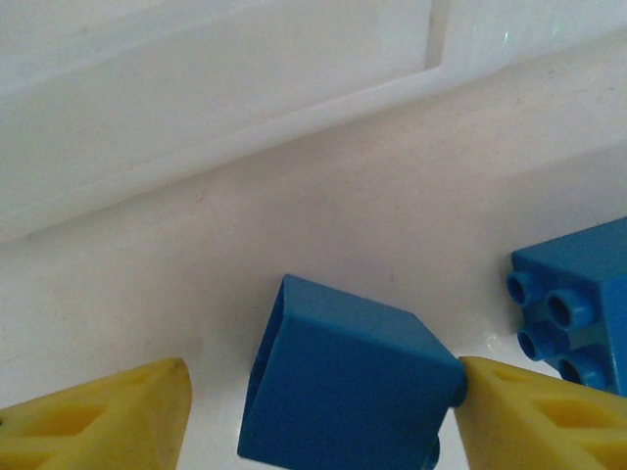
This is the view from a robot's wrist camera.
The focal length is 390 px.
**Question:** Give the depth of the blue brick at (x=343, y=392) relative to the camera. In cm, please. A rough figure will do.
**Answer:** 8 cm

**Question:** the depth at the spot at pixel (x=348, y=248), in cm? A rough figure will do.
**Answer:** 10 cm

**Question:** Tell me if the spot at pixel (x=196, y=223) is nearer to the camera than 4.7 cm. Reply YES or NO.
**Answer:** NO

**Question:** What distance is the spot at pixel (x=452, y=202) from the camera at, in cm? A rough figure will do.
**Answer:** 10 cm

**Question:** How far off is the spot at pixel (x=407, y=438) from whoever took this picture, in cm? A rough figure will do.
**Answer:** 8 cm

**Question:** How far away from the viewer does the spot at pixel (x=147, y=164) sit, in cm? A rough figure will do.
**Answer:** 10 cm

